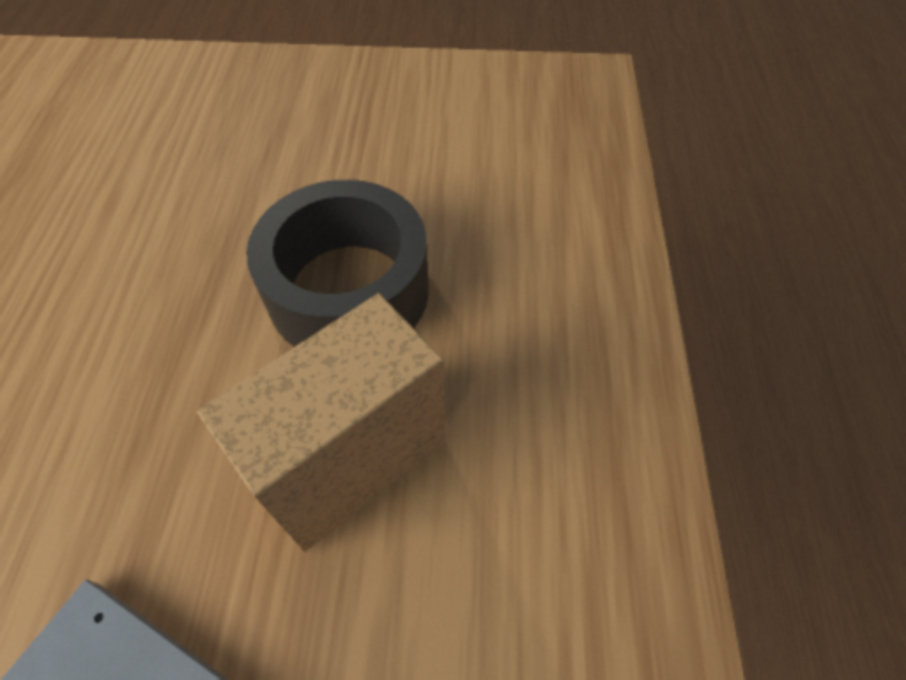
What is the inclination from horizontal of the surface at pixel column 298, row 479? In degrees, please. 90 deg.
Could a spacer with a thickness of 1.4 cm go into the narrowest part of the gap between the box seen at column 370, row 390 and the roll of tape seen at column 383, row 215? Yes.
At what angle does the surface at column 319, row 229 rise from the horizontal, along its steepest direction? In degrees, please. 90 deg.
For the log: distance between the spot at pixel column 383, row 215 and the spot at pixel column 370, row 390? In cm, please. 16.0 cm.
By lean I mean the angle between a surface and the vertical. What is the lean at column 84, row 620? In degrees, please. 90 deg.
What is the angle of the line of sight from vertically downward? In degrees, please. 32 deg.
